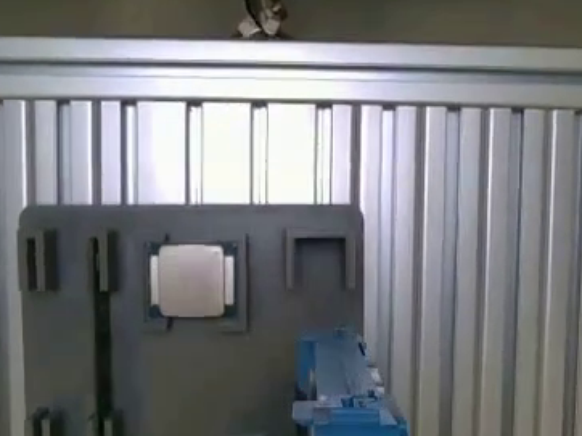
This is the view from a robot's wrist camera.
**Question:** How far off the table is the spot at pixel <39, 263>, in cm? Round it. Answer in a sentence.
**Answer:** Relative to the table, the height of the spot at pixel <39, 263> is 3 cm.

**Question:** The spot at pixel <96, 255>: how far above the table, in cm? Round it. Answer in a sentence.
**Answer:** Relative to the table, the height of the spot at pixel <96, 255> is 3 cm.

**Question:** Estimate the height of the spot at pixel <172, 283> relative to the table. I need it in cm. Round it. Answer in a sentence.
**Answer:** Relative to the table, the height of the spot at pixel <172, 283> is 2 cm.

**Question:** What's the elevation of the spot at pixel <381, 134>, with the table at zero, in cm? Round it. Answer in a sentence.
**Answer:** The spot at pixel <381, 134> is 0 cm above the table.

